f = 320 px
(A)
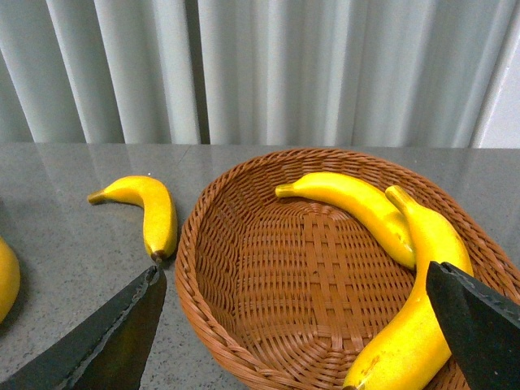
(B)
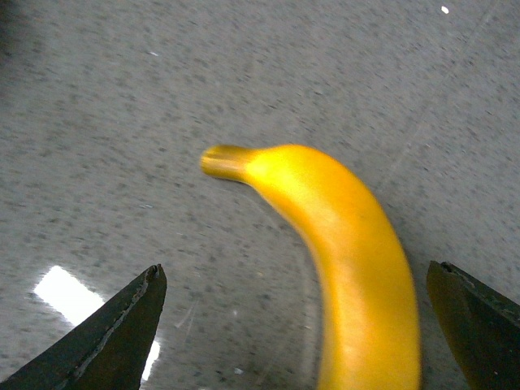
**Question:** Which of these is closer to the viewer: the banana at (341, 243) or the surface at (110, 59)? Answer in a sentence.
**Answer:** Checking the banana at (341, 243) against the surface at (110, 59), the one with less depth is the banana at (341, 243).

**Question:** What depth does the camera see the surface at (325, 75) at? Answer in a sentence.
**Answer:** Along the camera's viewing axis, the surface at (325, 75) is 19.7 centimeters out.

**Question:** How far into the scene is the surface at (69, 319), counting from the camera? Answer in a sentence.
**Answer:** The distance between the lens and the surface at (69, 319) is 15.0 centimeters.

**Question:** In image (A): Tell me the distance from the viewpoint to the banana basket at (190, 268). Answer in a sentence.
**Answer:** Looking through the camera, the banana basket at (190, 268) is about 23.9 centimeters away.

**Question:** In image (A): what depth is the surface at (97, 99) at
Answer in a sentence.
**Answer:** The camera depth at the surface at (97, 99) is 62.9 centimeters.

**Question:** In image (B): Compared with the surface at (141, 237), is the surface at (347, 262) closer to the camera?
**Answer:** Yep.

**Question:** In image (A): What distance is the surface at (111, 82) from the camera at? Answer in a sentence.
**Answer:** The distance between the lens and the surface at (111, 82) is 62.8 centimeters.

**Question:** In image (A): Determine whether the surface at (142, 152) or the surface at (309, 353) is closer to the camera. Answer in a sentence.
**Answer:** Comparing the surface at (142, 152) with the surface at (309, 353), the nearer to the camera is the surface at (309, 353).

